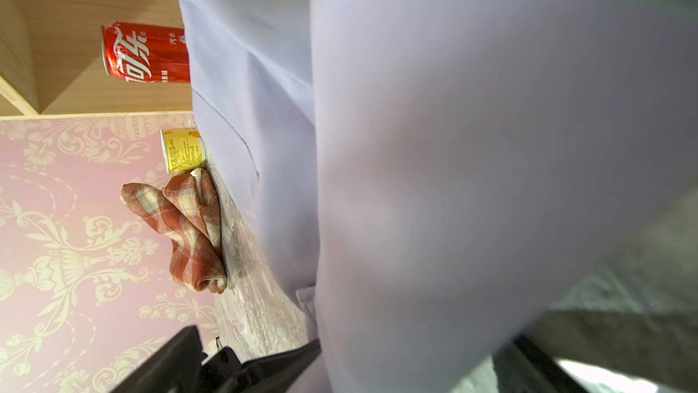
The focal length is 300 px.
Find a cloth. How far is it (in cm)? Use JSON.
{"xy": [180, 210], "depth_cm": 52.7}
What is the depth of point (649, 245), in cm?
6.6
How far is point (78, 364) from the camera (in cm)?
61.6
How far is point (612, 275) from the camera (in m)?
0.072
